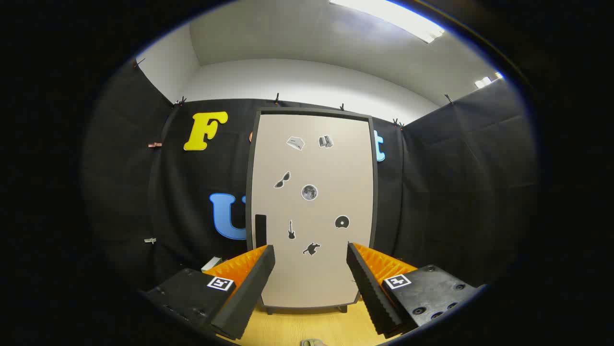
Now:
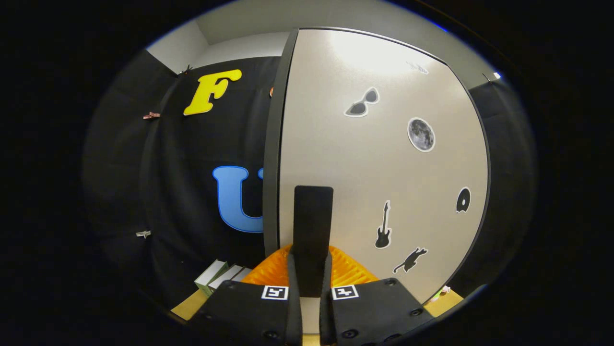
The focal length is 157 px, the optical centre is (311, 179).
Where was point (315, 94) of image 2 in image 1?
[263, 178]
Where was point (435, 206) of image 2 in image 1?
[318, 223]
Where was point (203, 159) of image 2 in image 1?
[201, 187]
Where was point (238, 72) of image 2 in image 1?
[225, 114]
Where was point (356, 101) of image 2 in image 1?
[279, 180]
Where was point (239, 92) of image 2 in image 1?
[226, 134]
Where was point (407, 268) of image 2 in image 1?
[311, 253]
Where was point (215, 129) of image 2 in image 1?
[210, 165]
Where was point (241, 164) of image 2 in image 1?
[230, 192]
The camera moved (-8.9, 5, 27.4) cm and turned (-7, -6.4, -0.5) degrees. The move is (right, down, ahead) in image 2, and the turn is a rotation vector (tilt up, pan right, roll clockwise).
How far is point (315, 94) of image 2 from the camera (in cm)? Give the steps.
In image 1: (263, 178)
Lens distortion: too large to triangulate
Depth ~ 14.5 cm
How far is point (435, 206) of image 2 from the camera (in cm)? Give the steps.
In image 1: (318, 223)
Lens distortion: too large to triangulate
Depth ~ 14.7 cm
